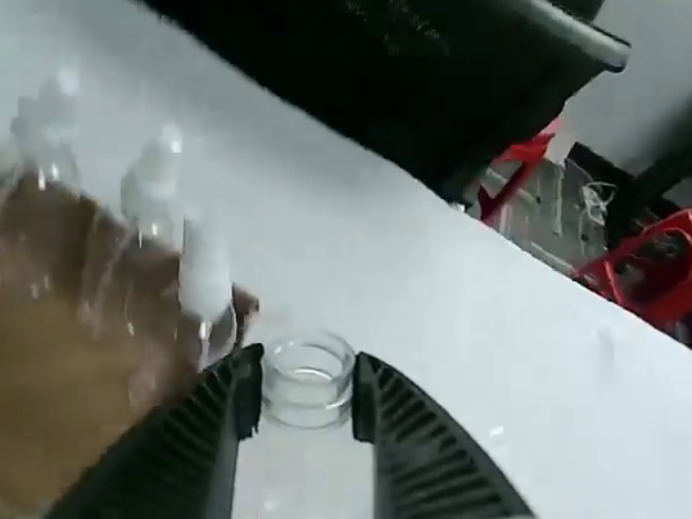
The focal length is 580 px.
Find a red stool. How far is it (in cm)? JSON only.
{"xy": [675, 267], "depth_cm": 161.8}
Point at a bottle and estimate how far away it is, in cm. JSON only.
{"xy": [34, 188], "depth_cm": 28.3}
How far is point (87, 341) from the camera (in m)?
0.328
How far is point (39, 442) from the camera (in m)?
0.287
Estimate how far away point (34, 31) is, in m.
0.431
